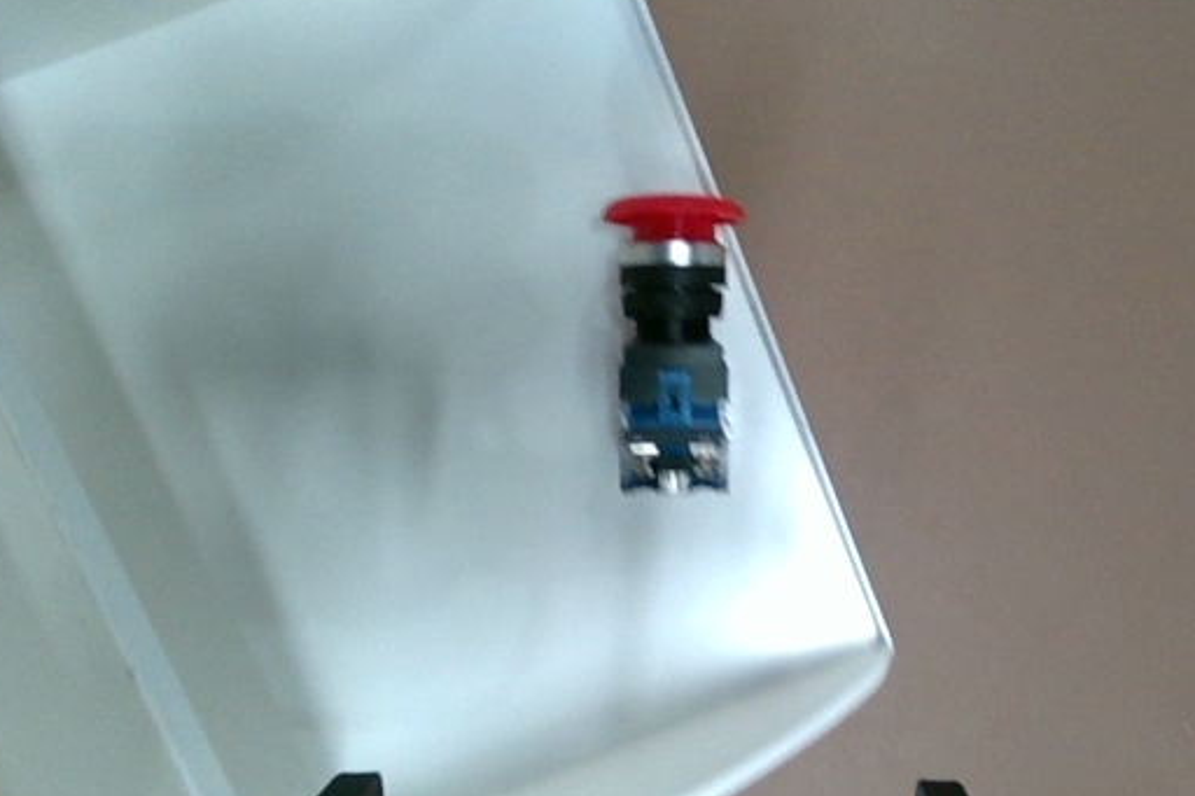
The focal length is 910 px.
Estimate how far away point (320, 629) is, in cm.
28.3
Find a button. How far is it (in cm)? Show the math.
Location: (673, 351)
Endpoints: (673, 194), (673, 493)
Span in pixels = 493 - 194 = 299 px
Actual span ≈ 8.0 cm
Depth = focal length × actual span / span in pixels = 910 × 8.0 / 299 = 24.3 cm
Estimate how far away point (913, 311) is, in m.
0.416
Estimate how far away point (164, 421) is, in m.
0.277
